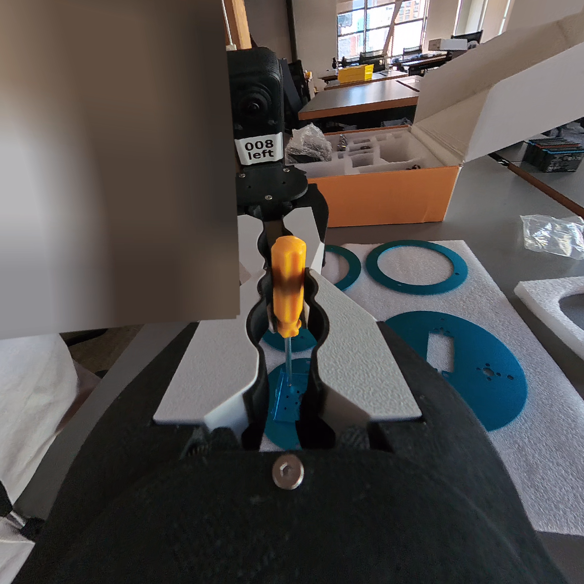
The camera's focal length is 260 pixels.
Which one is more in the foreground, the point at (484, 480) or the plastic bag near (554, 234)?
point at (484, 480)
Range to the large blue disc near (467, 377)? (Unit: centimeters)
21.3
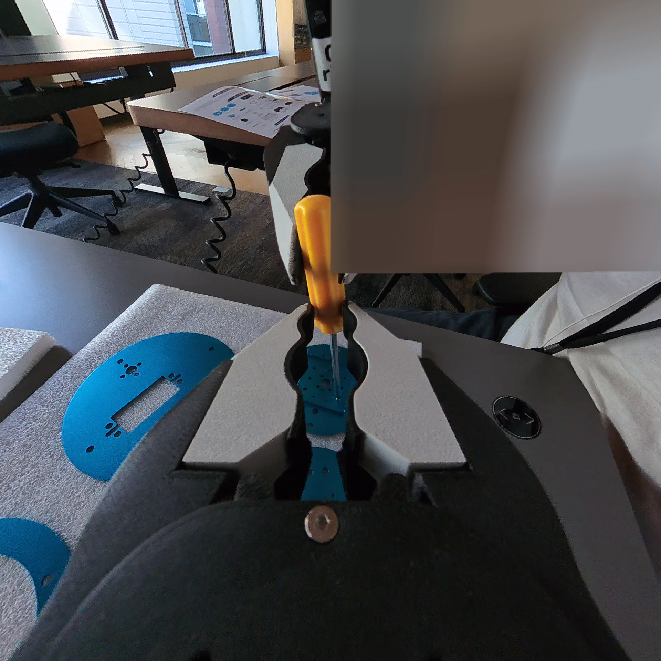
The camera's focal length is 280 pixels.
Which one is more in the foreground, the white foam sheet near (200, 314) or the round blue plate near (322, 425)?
round blue plate
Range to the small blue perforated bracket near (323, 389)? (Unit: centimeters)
21.5
